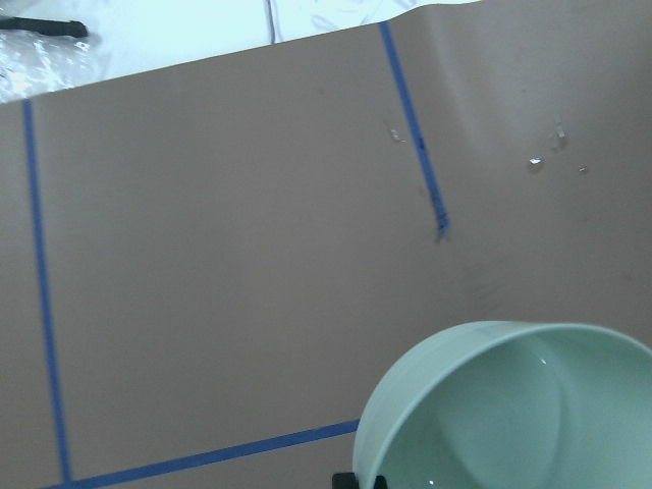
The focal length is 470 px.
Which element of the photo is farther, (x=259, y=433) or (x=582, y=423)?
(x=259, y=433)

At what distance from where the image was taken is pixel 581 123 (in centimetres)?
43.2

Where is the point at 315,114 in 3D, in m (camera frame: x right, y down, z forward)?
(-0.011, -0.136, 0.486)

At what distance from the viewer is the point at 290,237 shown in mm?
470

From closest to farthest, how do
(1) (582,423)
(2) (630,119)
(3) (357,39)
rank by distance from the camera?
(1) (582,423) → (2) (630,119) → (3) (357,39)

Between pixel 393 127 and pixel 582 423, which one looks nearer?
pixel 582 423

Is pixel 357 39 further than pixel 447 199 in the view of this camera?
Yes

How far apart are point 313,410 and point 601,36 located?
1.444 feet

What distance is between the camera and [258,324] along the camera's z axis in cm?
46.3

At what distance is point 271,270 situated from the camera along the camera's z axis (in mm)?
466

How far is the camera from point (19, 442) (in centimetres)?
41.7

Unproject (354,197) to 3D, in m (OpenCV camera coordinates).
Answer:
(0.027, -0.049, 0.467)

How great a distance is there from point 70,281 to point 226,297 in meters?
0.151

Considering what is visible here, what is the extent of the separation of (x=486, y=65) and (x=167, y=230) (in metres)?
0.354

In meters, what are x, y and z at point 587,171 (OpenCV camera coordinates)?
(0.235, -0.068, 0.426)

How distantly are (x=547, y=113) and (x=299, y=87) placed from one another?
24.3 cm

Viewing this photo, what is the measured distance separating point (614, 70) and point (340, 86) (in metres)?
0.255

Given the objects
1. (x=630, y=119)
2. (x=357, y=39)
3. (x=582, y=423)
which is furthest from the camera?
(x=357, y=39)

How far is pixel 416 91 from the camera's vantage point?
1.526 ft

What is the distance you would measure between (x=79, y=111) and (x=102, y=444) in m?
0.333

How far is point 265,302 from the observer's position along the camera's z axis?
18.28 inches

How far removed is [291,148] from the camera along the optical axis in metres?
0.487

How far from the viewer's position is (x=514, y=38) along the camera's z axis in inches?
17.90
